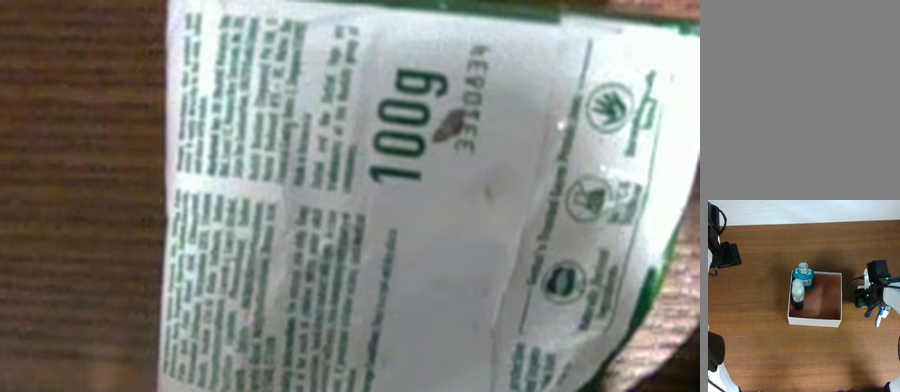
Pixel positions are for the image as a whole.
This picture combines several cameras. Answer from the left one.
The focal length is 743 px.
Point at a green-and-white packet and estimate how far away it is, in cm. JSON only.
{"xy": [406, 306], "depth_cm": 7.5}
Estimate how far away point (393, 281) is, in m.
0.074
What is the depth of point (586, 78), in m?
0.071
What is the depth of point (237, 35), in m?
0.074
